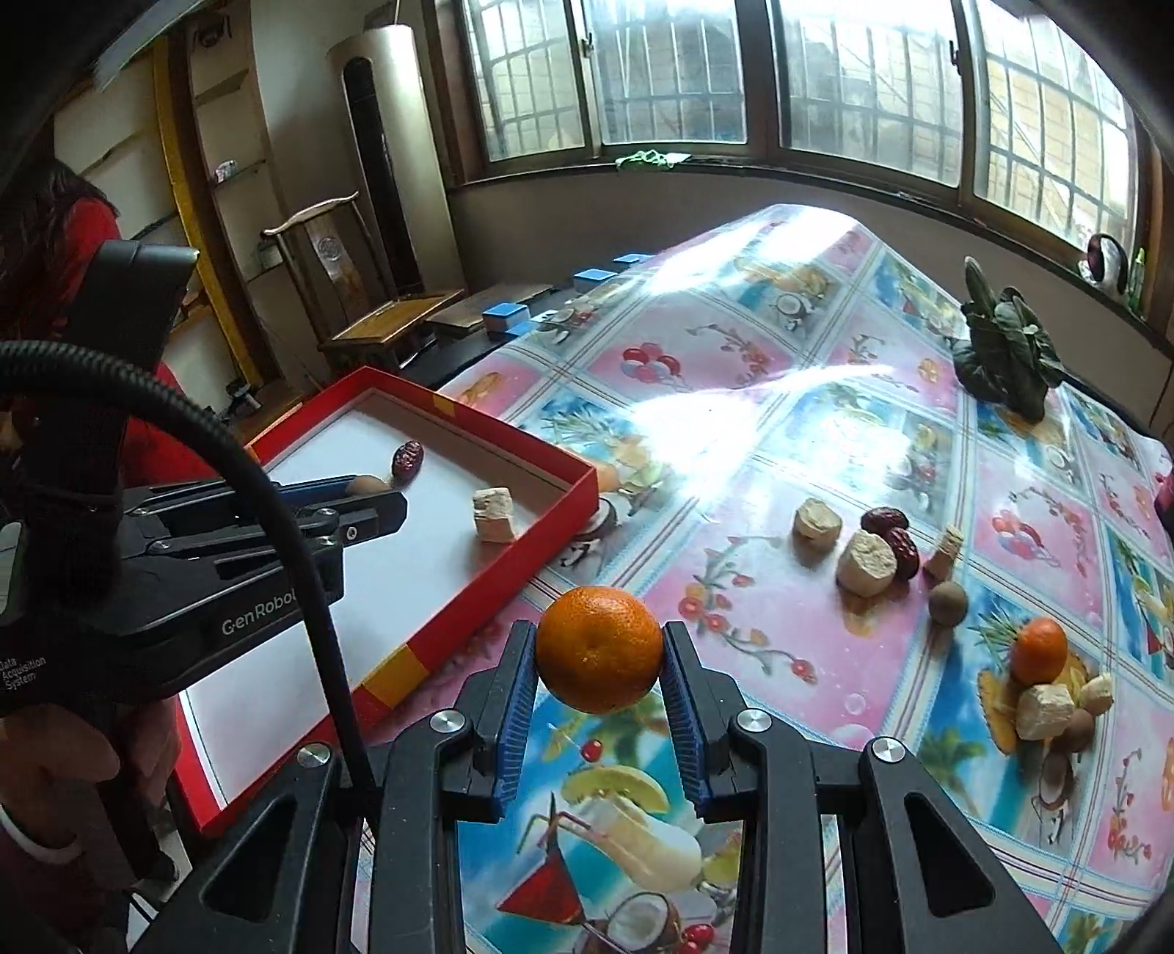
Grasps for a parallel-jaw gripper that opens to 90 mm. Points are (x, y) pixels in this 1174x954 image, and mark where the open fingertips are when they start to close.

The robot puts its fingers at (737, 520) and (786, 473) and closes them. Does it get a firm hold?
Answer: No

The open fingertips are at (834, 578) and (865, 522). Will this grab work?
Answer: No

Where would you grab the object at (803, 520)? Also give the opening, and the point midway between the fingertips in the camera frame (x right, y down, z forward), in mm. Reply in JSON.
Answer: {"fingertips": [[787, 554], [834, 503]], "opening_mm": 50, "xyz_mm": [117, 3, 219]}

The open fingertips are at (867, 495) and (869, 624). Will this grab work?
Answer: Yes

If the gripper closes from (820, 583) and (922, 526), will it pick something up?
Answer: Yes

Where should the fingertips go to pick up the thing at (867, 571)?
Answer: [[874, 612], [877, 504]]

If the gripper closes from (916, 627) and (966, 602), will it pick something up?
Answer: Yes

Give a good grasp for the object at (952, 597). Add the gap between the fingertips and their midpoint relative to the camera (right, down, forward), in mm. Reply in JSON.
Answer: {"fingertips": [[913, 583], [969, 643]], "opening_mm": 45, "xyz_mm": [173, 45, 171]}

